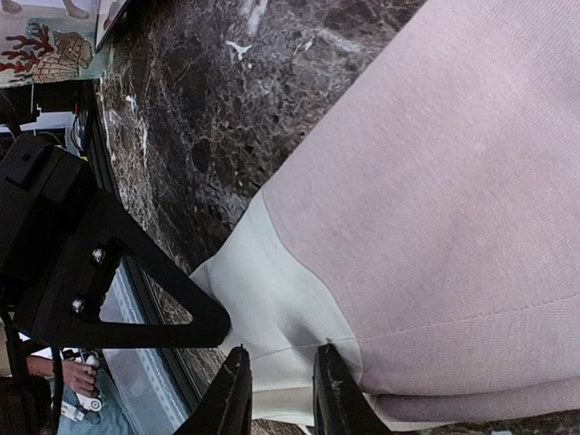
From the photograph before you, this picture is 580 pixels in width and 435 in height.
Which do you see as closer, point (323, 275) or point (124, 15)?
point (323, 275)

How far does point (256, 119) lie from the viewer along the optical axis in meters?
0.11

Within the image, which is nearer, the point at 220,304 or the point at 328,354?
the point at 328,354

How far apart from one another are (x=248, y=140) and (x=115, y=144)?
0.645ft

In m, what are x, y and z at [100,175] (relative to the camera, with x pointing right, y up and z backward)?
(-0.205, 0.048, -0.309)

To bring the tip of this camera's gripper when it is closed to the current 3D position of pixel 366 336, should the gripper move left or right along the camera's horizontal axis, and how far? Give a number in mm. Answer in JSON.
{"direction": "right", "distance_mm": 21}

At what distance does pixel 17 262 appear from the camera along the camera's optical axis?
7.3 centimetres

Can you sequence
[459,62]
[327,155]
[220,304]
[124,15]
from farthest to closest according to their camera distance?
[124,15] → [220,304] → [327,155] → [459,62]

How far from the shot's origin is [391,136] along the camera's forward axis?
0.208 ft

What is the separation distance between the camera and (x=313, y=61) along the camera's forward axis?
0.09 meters

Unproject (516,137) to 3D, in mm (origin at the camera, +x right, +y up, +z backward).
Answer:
(43, 15, -45)

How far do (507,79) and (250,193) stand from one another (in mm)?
91

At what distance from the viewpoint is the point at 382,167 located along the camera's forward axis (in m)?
0.07

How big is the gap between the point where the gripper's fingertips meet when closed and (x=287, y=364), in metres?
0.008

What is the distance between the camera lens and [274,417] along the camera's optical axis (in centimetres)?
10.9

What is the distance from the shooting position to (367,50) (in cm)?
7.2

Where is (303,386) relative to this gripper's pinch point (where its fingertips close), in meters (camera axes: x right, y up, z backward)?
(0.007, -0.007, -0.004)

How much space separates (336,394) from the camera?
0.07 m

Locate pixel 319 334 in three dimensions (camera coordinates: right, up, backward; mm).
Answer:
(11, -35, -87)

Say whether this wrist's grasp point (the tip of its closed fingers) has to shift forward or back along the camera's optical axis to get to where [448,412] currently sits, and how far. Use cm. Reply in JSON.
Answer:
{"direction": "back", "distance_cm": 3.6}

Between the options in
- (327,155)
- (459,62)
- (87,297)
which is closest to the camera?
(459,62)

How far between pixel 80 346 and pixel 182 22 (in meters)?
0.16

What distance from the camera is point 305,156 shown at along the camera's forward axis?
0.271 ft

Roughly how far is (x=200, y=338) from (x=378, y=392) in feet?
0.26

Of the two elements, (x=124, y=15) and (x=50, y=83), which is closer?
(x=124, y=15)

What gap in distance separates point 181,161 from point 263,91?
0.227ft

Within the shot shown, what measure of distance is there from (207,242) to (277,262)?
0.190 feet
